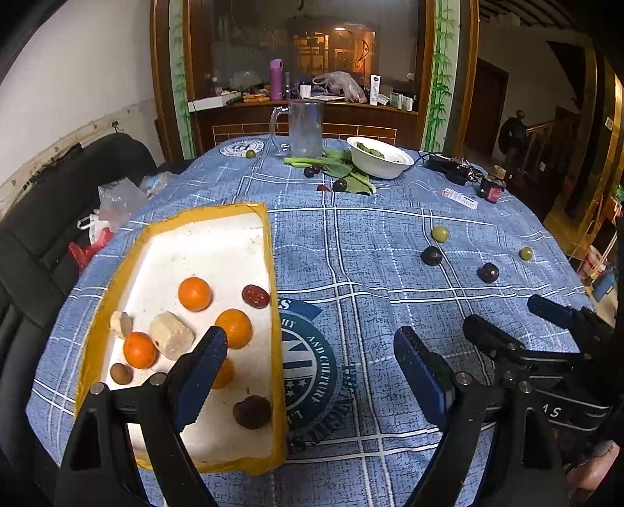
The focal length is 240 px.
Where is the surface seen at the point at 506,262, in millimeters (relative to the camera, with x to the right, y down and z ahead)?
(314, 0, 292)

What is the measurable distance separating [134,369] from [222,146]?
2.093 ft

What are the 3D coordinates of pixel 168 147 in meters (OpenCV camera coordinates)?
(-0.914, -0.740, 1.210)

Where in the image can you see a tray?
(269, 274)

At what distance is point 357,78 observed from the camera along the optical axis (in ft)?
3.163

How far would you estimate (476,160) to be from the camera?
3.090 m

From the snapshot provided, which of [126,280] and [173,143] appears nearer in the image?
[126,280]

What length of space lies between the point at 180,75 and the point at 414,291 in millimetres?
1627

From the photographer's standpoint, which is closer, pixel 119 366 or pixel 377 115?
pixel 119 366

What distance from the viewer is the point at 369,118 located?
0.988 m

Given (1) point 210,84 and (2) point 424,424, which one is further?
(1) point 210,84

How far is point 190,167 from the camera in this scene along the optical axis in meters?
0.519

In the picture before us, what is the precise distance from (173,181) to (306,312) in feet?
1.441

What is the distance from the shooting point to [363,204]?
1.132ft

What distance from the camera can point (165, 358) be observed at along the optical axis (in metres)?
0.184

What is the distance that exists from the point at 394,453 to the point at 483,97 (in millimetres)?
4991

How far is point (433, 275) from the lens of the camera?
0.903 ft

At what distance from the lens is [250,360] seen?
0.631 ft
